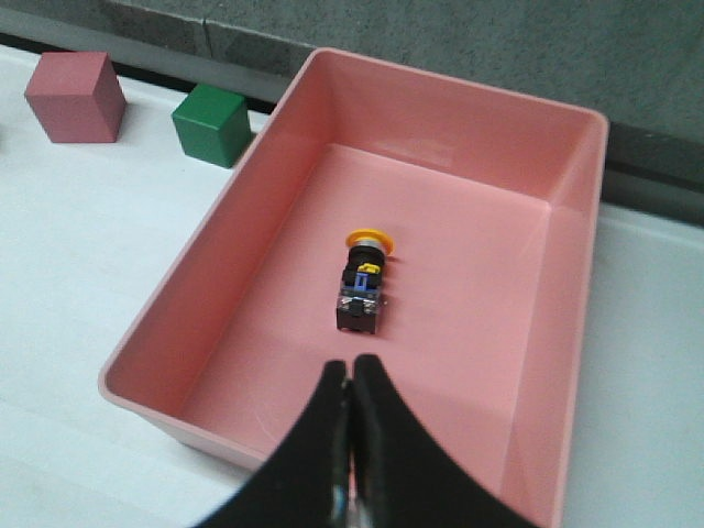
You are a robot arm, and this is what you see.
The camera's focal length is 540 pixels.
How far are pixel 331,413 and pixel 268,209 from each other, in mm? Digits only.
354
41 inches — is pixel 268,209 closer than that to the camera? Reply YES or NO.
YES
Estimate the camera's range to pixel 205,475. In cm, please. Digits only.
35.4
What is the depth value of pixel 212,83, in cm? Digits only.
54.5
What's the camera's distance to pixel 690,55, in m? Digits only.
0.475
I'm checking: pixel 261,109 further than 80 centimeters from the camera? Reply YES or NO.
NO
